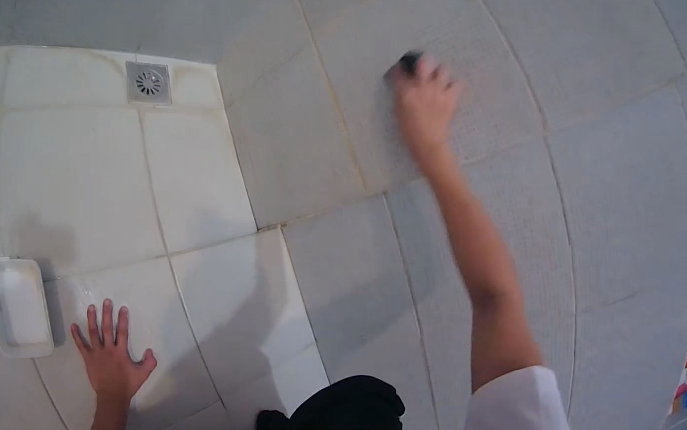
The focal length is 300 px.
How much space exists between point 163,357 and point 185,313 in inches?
3.82

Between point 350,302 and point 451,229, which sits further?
point 350,302

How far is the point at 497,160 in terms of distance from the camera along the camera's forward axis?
0.43m

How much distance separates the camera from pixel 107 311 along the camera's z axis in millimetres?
355

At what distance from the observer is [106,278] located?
1.226 ft

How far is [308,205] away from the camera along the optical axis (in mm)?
579

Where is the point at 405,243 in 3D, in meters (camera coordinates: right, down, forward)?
(0.117, 0.055, 0.561)

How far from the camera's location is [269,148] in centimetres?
59.9

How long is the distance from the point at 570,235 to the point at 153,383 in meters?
0.71

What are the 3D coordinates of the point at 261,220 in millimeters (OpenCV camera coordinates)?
(-181, 14, 657)

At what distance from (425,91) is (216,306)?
0.52m

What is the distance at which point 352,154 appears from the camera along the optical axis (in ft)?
1.66

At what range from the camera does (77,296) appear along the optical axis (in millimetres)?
322

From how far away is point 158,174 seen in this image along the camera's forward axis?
49.2 cm

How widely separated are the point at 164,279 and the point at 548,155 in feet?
2.21

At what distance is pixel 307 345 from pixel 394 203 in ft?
1.32

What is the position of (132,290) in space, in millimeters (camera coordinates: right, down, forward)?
(-347, 136, 409)

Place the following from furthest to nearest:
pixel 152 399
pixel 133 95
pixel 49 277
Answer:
pixel 133 95 → pixel 152 399 → pixel 49 277

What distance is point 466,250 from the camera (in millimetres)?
344

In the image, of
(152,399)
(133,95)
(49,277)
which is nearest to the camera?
(49,277)

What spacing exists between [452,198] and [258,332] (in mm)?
470

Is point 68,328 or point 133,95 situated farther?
point 133,95
